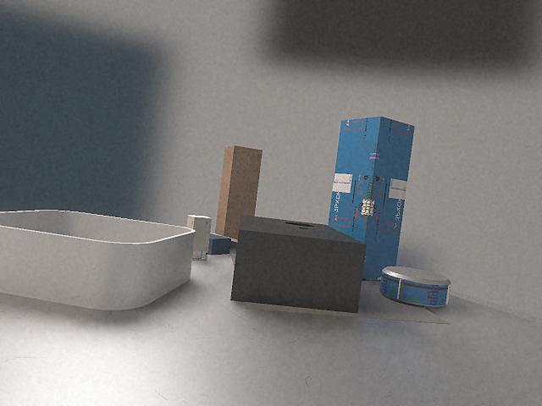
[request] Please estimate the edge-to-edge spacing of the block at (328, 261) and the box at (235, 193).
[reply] ~146 mm
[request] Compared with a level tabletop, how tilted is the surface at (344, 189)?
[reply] ~90 degrees
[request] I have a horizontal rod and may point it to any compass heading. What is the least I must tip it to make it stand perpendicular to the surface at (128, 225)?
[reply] ~0 degrees
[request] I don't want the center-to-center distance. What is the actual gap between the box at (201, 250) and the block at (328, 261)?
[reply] ~43 mm
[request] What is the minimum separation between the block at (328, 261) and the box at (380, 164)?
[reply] ~22 mm
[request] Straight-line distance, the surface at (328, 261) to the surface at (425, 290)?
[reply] ~144 mm
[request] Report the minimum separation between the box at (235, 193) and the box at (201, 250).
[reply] ~133 mm
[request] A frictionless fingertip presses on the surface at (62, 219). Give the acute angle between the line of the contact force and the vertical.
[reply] ~90 degrees
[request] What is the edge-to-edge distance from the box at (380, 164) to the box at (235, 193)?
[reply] ~181 mm
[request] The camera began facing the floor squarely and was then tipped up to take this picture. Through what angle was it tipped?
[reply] ~88 degrees
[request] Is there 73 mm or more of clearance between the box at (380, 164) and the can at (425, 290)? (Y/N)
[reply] N
